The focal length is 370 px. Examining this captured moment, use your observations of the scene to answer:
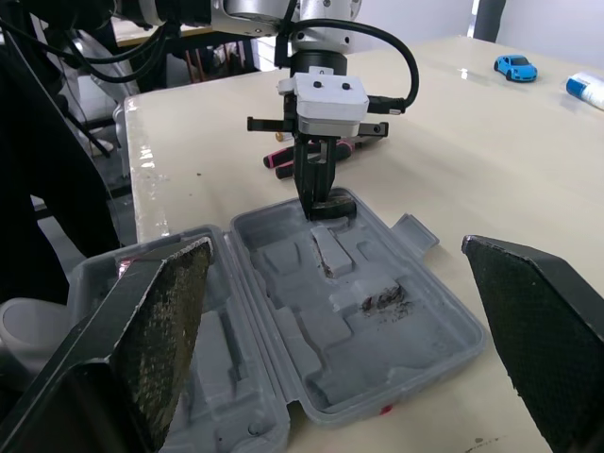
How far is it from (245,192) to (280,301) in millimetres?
170

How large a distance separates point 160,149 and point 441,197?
368 millimetres

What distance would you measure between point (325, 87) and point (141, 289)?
8.28 inches

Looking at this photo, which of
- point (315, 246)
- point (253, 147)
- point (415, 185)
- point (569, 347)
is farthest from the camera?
point (253, 147)

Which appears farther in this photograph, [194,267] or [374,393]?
[374,393]

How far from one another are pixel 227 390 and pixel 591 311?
19.5 cm

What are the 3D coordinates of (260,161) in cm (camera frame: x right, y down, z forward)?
(-4.8, -8.1, 44.9)

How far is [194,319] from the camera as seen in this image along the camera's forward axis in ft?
0.28

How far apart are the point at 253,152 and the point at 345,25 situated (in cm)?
23.1

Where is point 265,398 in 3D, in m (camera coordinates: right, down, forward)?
(-0.019, 0.094, 0.205)

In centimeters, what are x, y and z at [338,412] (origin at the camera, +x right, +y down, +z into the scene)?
(1.9, 9.4, 19.0)

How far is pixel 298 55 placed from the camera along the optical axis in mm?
284

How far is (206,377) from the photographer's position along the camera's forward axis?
22.1cm

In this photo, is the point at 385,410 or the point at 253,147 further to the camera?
the point at 253,147

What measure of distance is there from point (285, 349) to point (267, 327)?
0.070 ft

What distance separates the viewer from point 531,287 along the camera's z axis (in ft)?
0.24

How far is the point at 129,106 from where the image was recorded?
2.233 ft

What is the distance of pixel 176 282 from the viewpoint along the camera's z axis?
7.6 centimetres

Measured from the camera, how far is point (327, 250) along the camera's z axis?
0.29 meters

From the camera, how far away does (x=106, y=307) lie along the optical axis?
0.06m

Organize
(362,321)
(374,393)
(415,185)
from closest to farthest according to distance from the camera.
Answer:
(374,393) → (362,321) → (415,185)

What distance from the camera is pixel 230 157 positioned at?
0.47 m
